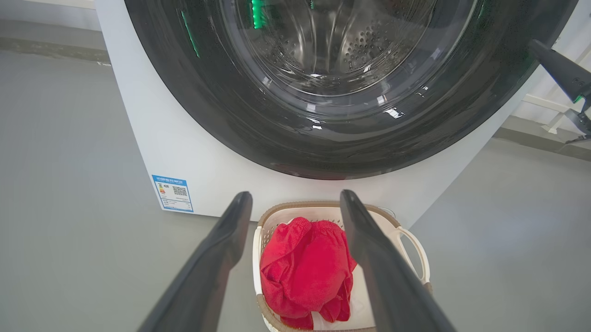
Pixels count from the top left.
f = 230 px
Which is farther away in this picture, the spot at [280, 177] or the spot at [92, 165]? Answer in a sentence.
It's the spot at [92, 165].
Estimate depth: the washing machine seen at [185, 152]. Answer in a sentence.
It's about 41.1 cm away.
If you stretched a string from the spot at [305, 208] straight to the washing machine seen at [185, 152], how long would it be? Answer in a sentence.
I'd say 25.9 cm.
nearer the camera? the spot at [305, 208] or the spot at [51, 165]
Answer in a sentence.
The spot at [305, 208] is closer to the camera.
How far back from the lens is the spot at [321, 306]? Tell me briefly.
37.9 cm.
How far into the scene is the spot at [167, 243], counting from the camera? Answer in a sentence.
The spot at [167, 243] sits about 50.3 cm away.
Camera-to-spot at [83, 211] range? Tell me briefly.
About 51.9 cm from the camera.
